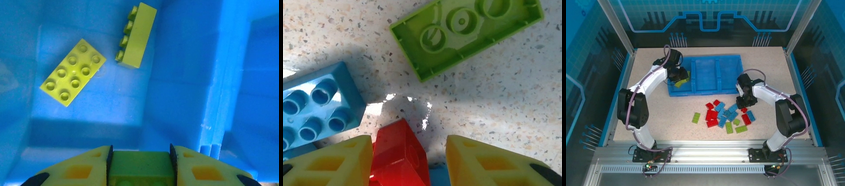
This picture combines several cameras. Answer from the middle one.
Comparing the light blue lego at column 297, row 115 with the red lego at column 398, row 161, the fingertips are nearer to the red lego.
